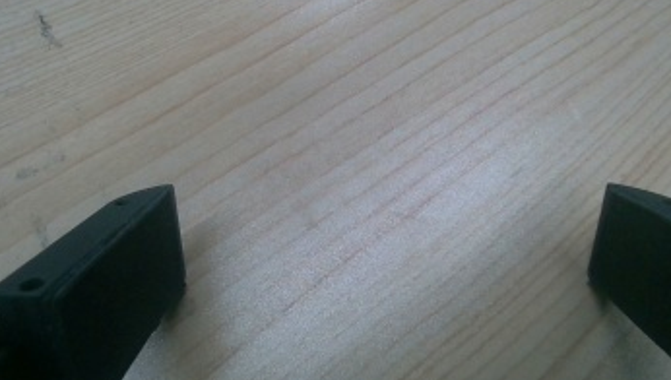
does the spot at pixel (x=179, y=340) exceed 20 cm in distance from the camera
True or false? false
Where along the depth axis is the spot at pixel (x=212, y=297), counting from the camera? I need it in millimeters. 101 mm
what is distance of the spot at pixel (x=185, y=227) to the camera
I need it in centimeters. 10.8 cm
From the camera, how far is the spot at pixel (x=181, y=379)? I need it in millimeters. 94 mm
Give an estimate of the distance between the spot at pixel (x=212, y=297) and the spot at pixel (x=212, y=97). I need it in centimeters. 5.8 cm
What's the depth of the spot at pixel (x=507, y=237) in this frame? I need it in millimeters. 106 mm
